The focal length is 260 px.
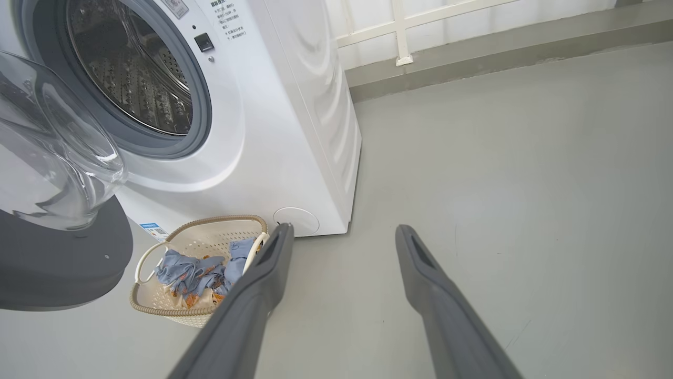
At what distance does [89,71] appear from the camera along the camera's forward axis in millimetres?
484

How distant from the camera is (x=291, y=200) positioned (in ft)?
1.768

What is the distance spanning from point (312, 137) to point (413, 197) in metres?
0.314

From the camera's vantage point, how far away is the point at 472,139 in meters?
0.724

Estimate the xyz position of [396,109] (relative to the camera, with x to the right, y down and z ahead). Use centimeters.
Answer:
(22.7, -29.5, 99.0)

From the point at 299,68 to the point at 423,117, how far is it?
584mm

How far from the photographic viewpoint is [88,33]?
0.464 meters

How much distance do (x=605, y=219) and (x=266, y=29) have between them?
25.32 inches

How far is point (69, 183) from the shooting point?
0.342 m

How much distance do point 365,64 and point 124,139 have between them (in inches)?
38.91

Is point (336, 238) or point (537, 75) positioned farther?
point (537, 75)

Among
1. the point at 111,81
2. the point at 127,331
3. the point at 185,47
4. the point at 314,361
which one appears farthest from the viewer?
the point at 127,331

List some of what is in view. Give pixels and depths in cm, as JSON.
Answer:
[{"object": "basket", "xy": [158, 310], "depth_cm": 44.5}]

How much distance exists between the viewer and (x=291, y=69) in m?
0.402

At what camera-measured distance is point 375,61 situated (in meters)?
1.168

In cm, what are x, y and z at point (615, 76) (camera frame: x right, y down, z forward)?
(82.5, -32.6, 72.6)

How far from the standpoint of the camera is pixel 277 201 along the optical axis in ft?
1.795

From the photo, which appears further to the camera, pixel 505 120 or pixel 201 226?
pixel 505 120
